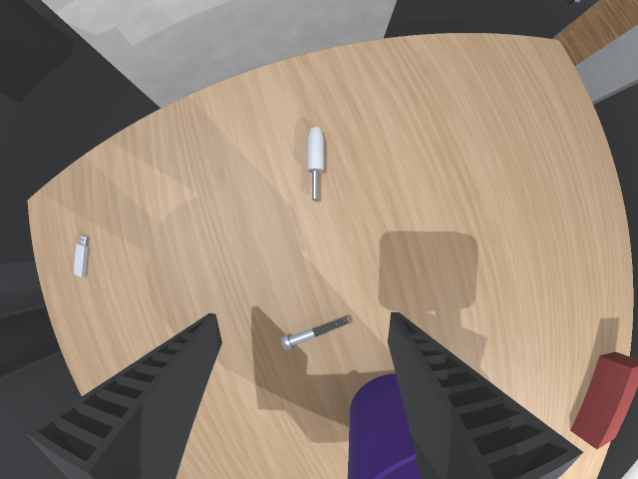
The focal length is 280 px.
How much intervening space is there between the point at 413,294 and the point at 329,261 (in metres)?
0.058

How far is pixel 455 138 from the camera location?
0.558ft

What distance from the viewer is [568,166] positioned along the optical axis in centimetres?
17.3

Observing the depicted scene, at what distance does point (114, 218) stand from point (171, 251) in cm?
5.8

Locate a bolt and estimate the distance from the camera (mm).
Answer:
(311,333), 159 mm

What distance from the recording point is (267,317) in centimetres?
16.6

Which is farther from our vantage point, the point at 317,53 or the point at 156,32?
the point at 156,32

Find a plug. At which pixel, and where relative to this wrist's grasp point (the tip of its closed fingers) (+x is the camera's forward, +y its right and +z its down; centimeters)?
(315, 158), offset (3.1, 0.6, -9.0)

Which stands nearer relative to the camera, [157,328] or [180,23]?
[157,328]

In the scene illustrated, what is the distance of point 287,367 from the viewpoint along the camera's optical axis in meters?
0.166

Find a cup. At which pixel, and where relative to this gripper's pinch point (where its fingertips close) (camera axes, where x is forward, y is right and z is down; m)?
(380, 433), offset (-0.022, 0.036, 0.046)

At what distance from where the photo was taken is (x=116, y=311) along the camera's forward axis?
16.3 cm

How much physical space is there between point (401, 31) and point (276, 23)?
0.821m

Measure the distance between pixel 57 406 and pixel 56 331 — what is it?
327 mm

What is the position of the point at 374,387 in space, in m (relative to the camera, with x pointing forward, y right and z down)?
(0.154, 0.034, 0.092)

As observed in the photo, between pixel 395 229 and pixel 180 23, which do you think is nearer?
pixel 395 229

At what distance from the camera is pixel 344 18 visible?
0.493 meters

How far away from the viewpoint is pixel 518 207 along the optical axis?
171 mm

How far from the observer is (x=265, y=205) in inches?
6.56

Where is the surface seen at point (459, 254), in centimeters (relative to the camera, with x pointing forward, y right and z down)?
(16.9, 9.3, 1.0)
